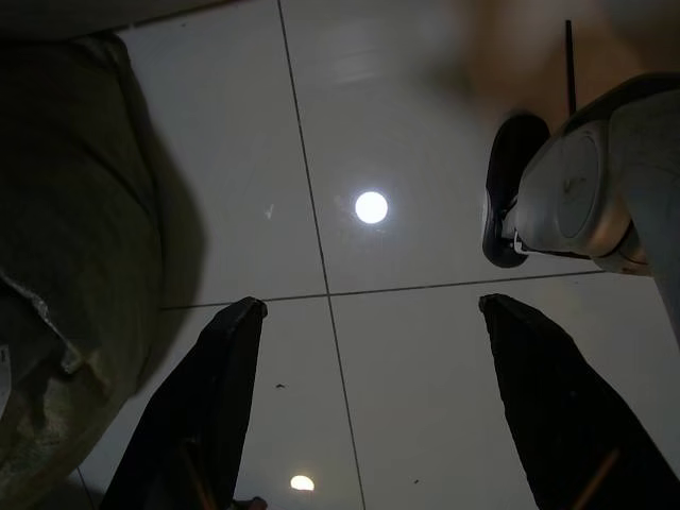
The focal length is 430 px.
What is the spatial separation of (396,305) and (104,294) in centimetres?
37.7

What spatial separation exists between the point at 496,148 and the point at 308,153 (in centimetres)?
24.0

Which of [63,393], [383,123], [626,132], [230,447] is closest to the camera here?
[230,447]

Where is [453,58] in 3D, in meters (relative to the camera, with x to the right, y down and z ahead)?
(0.131, -0.237, 0.523)

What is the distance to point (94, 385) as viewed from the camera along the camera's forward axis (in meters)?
0.396

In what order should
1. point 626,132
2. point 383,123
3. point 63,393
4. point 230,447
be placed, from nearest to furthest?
point 230,447 < point 626,132 < point 63,393 < point 383,123

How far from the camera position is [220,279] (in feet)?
2.083

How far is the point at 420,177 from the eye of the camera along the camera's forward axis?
1.880ft

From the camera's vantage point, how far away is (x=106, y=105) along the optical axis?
477 mm

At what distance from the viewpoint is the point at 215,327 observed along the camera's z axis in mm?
87

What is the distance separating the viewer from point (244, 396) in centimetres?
8.8

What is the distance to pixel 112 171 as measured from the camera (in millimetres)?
461

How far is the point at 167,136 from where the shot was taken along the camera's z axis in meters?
0.562

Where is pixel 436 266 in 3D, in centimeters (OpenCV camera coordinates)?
(12.7, 1.6, 60.5)

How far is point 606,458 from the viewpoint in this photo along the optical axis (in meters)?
0.065

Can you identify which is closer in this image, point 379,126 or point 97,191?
point 97,191

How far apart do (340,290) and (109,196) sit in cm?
32.3

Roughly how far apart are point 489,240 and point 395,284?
14.1 centimetres

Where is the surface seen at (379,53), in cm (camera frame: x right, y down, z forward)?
(4.3, -24.7, 53.2)

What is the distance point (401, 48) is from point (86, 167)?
1.235 ft

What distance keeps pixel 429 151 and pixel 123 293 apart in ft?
1.299

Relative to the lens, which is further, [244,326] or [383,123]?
[383,123]

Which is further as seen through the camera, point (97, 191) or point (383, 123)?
point (383, 123)
